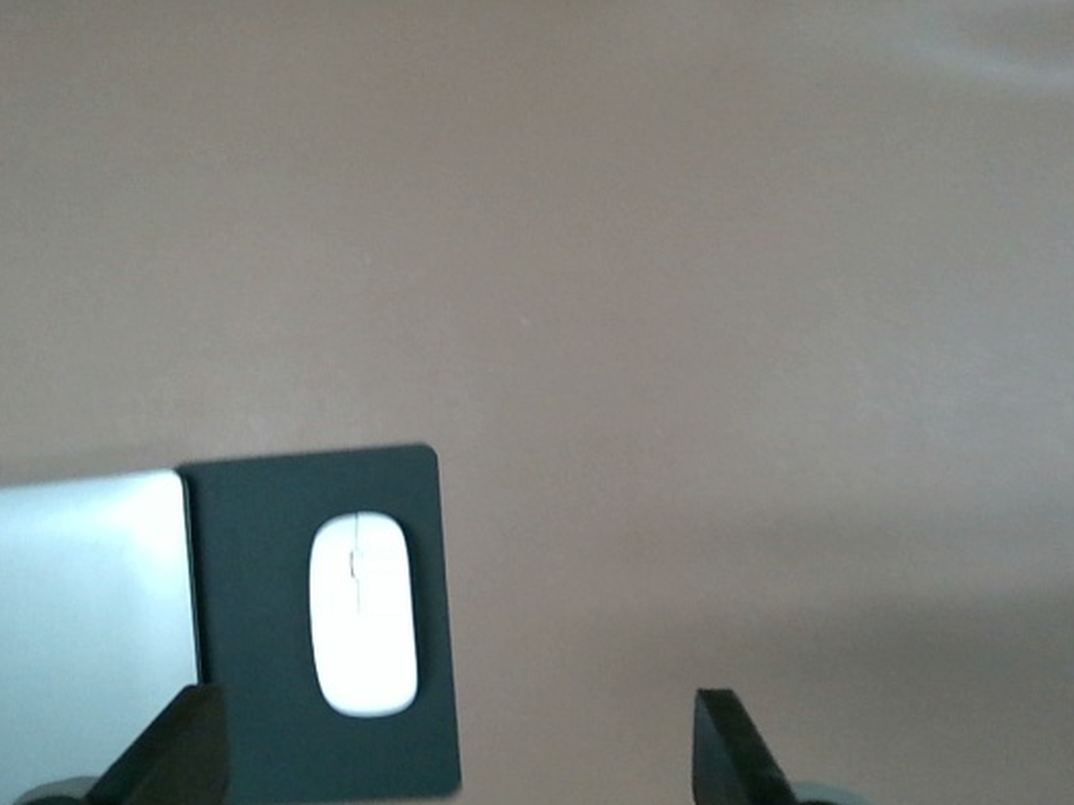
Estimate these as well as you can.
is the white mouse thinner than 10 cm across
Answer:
Yes.
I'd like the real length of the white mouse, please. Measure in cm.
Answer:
11.6
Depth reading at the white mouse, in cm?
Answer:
45.8
